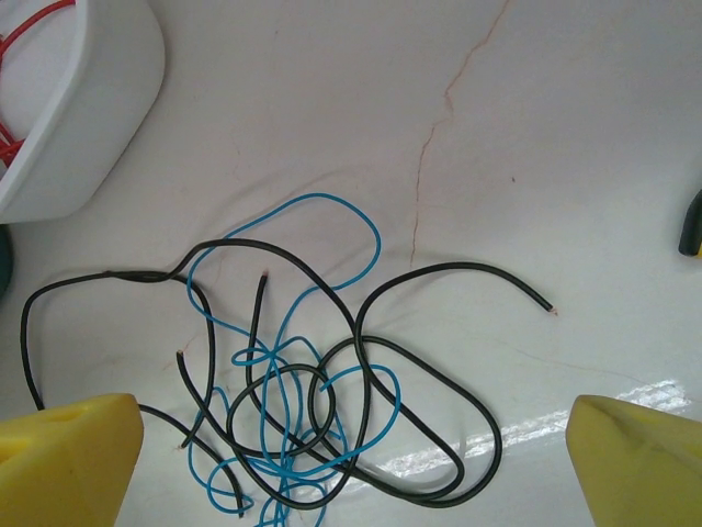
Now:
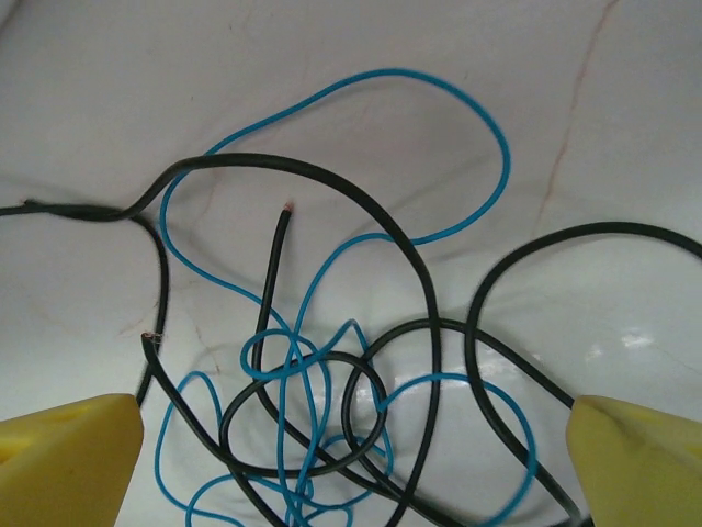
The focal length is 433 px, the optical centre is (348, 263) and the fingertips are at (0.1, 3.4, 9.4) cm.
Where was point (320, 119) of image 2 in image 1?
[279, 220]
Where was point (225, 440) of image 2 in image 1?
[230, 429]
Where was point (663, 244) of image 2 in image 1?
[484, 273]
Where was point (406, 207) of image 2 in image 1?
[333, 269]
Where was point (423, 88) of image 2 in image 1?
[333, 203]
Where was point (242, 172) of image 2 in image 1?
[236, 251]
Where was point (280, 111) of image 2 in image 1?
[256, 217]
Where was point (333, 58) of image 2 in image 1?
[284, 188]
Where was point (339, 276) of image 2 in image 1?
[300, 315]
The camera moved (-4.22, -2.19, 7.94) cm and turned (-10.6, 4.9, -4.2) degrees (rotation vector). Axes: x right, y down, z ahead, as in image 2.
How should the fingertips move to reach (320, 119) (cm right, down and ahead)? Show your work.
In image 1: (279, 220)
Lens distortion: small
With the camera's turn undone = (279, 220) rotated by (10.6, -4.9, 4.2) degrees = (244, 128)
Shift in x = 244 - 320 = -76 px
Pixels from centre = 244 - 348 = -104 px
Depth = (focal length · move right - pixels from centre · move ahead) / shift = (433 · (-4.22) - (-104) · 7.94) / (-76) = (-1827.26 - (-825.76)) / (-76) = -1001.5 / (-76) = 13.2 cm
Right of the camera = (x - centre x) · depth / focal length = (320 - 348) · 13.2 / 433 = -0.9 cm
Down from the camera = (y - centre y) · depth / focal length = (119 - 263) · 13.2 / 433 = -4.4 cm
From the fingertips = (right, down, depth) - fingertips = (-0.9, -4.4, 13.2) - (0.1, 3.4, 9.4) = (-1.0, -7.8, 3.8) cm
If I closed now, would that point be between the fingertips? no
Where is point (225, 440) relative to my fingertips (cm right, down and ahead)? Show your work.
In image 1: (230, 429)
Lens distortion: small
With the camera's turn undone = (230, 429) rotated by (10.6, -4.9, 4.2) degrees = (187, 336)
Shift in y = 336 - 440 = -104 px
Pixels from centre = 336 - 263 = 73 px
Depth = (focal length · move down - pixels from centre · move ahead) / shift = (433 · (-2.19) - 73 · 7.94) / (-104) = (-948.27 - 579.62) / (-104) = -1527.89 / (-104) = 14.7 cm
Right of the camera = (x - centre x) · depth / focal length = (225 - 348) · 14.7 / 433 = -4.2 cm
Down from the camera = (y - centre y) · depth / focal length = (440 - 263) · 14.7 / 433 = 6.0 cm
From the fingertips = (right, down, depth) - fingertips = (-4.2, 6.0, 14.7) - (0.1, 3.4, 9.4) = (-4.3, 2.6, 5.3) cm
If I closed now, would that point be between the fingertips? no
